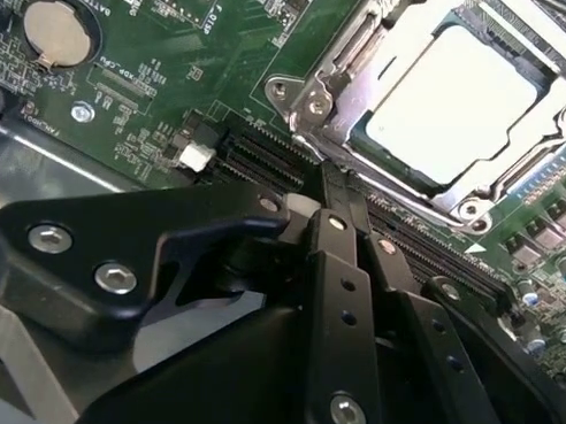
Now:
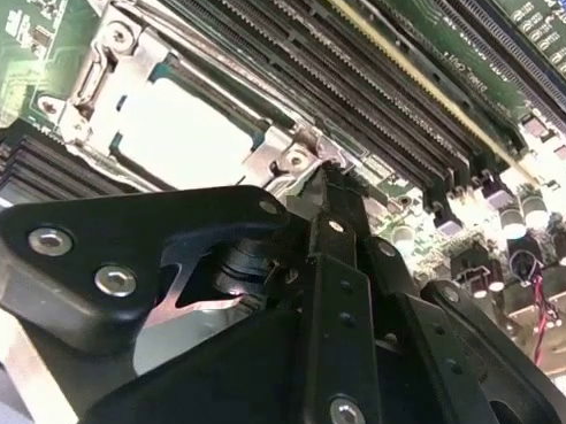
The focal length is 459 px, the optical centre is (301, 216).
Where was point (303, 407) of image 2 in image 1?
on the gripper
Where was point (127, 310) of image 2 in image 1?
on the gripper
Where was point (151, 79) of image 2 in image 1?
[434, 32]
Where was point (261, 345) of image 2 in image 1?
on the gripper
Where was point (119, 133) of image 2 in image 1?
[369, 111]
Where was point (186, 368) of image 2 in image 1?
on the gripper
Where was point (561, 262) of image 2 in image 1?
out of view
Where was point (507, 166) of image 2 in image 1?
out of view
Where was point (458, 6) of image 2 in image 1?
out of view
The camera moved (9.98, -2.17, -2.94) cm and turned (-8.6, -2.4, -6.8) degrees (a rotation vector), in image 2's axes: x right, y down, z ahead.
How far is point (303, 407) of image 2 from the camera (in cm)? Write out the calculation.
Match in image 1: it moves with the camera, so can't triangulate
Estimated depth ≈ 6.2 cm
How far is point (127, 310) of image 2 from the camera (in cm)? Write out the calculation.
Match in image 1: it moves with the camera, so can't triangulate
Estimated depth ≈ 6.7 cm
